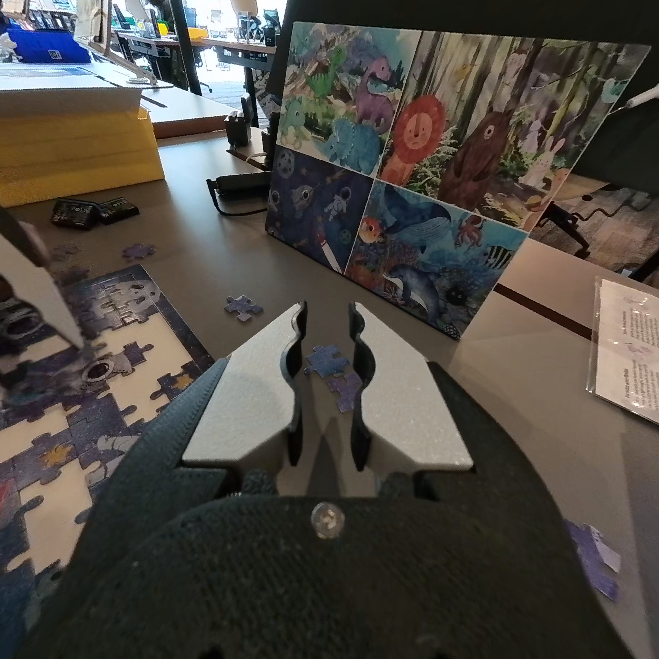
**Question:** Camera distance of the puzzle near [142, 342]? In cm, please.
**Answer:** Estimated at 25.8 centimetres.

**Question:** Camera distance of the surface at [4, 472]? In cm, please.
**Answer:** Estimated at 18.0 centimetres.

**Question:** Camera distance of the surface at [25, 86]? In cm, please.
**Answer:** Estimated at 83.0 centimetres.

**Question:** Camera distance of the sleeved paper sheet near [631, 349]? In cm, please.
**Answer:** Estimated at 28.3 centimetres.

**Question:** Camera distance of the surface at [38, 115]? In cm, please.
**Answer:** Estimated at 35.2 centimetres.

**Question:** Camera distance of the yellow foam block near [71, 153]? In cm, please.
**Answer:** Estimated at 40.4 centimetres.

